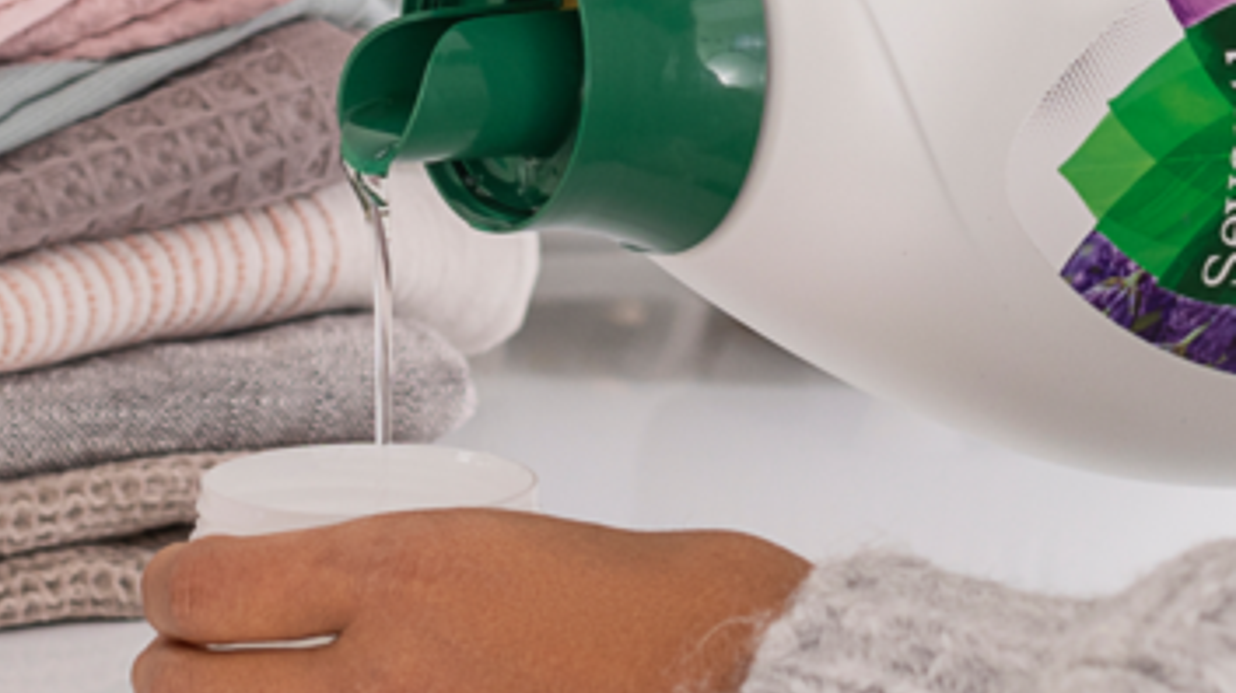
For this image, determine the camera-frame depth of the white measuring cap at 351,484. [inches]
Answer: 21.0
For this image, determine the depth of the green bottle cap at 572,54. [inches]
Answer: 20.1
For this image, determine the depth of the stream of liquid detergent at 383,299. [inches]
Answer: 21.8
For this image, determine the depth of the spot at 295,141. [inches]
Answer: 25.3
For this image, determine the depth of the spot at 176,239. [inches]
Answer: 24.9
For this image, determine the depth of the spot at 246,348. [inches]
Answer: 25.0
